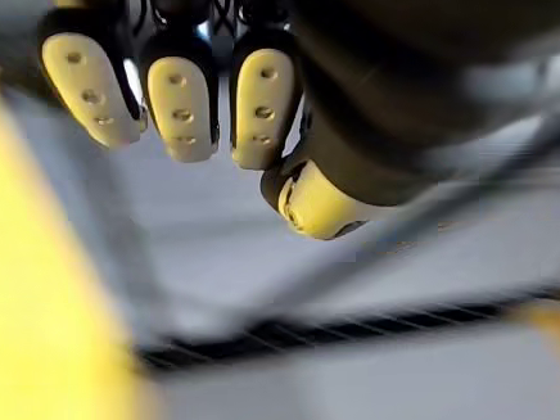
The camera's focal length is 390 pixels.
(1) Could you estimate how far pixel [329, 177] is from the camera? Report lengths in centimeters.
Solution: 8 centimeters.
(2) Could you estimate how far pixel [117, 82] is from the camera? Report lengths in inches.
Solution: 4 inches.
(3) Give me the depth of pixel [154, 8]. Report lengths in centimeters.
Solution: 9 centimeters.
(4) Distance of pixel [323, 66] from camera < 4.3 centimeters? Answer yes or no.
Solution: No.
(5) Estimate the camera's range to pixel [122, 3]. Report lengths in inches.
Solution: 3 inches.
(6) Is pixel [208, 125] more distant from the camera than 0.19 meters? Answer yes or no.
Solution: No.
